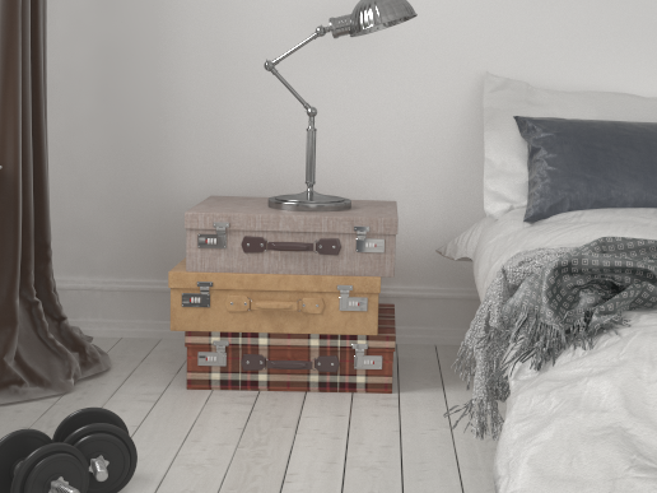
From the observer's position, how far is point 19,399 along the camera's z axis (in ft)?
11.2

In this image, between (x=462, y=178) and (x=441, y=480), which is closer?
(x=441, y=480)

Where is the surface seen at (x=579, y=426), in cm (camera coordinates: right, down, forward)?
(41, 30, 184)

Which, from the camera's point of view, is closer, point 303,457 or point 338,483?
point 338,483

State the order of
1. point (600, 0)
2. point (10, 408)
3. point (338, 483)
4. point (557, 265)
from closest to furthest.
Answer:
point (557, 265), point (338, 483), point (10, 408), point (600, 0)

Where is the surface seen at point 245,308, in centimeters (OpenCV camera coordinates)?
(-25, 19, 351)

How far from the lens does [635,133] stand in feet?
11.7

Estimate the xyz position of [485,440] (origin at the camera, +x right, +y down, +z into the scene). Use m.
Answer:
(0.43, 0.53, 3.09)

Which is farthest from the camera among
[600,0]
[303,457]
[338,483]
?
[600,0]

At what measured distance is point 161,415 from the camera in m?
3.29

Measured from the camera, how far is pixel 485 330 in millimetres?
2633

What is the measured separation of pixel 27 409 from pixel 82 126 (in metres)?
1.22

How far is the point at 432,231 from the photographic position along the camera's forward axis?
4170 mm

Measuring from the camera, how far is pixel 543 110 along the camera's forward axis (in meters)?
3.80

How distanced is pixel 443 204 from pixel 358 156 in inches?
14.2

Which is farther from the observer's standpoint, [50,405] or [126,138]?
[126,138]

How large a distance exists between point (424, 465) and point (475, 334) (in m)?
0.36

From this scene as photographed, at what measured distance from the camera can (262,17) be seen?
4091 mm

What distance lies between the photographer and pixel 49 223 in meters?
3.73

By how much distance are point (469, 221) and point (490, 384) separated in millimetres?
1594

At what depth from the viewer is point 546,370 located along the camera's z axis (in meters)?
2.24

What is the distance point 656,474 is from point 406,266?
237 cm

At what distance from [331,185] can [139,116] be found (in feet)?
2.41
